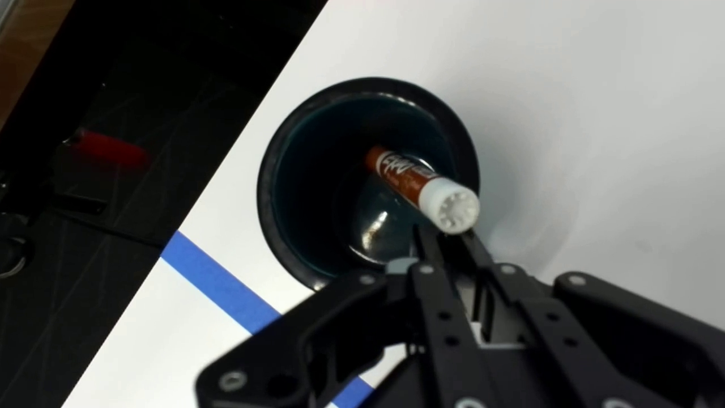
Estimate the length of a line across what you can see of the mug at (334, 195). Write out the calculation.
Actual size ≈ 10.3 cm
Edges: (271, 250), (443, 102)
Apparent size = sqrt((443 - 271)^2 + (250 - 102)^2) = 227 px
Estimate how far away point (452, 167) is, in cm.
18.5
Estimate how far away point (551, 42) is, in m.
0.270
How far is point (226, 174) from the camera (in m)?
0.308
